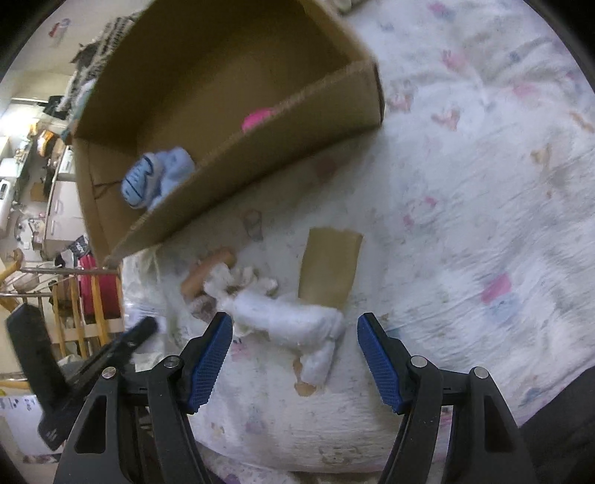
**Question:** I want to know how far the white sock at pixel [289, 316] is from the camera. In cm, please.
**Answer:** It's roughly 11.4 centimeters from the lens.

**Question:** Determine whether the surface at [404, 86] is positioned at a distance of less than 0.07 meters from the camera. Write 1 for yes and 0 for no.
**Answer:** 0

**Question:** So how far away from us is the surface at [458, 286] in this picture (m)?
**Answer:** Close to 0.087 meters.

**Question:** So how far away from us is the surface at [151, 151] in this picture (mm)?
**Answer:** The camera is 230 millimeters from the surface at [151, 151].

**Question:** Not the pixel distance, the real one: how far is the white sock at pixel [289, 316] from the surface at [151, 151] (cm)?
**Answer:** Best guess: 27.6 centimeters.

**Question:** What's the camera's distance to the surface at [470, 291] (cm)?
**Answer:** Close to 8.4 centimeters.

